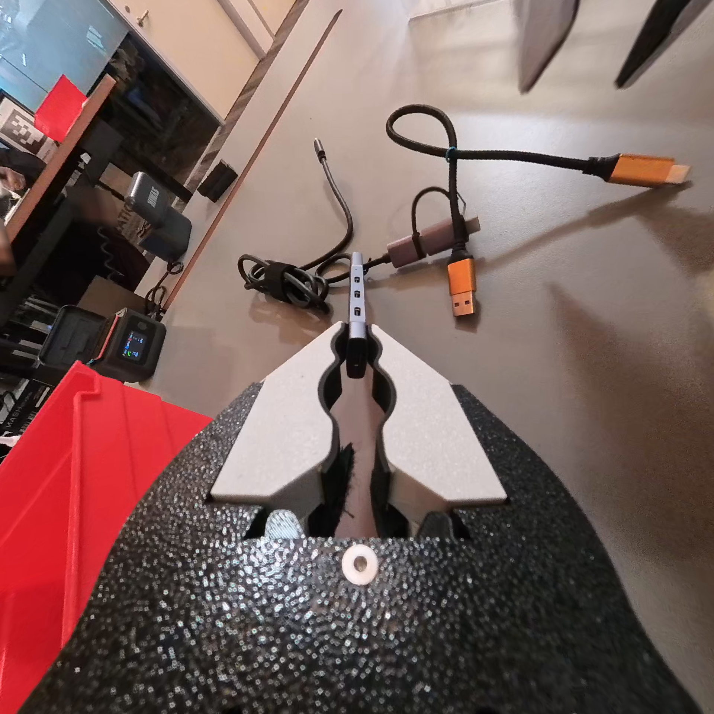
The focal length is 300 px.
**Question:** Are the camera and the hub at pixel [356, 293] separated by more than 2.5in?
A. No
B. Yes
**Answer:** B

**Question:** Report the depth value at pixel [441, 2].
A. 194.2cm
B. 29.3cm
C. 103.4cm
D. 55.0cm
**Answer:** B

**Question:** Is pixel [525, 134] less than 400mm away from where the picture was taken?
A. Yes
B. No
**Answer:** A

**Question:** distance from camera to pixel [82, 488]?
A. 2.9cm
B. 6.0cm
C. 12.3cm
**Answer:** C

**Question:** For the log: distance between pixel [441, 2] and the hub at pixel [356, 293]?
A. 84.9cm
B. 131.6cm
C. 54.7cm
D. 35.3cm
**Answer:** D

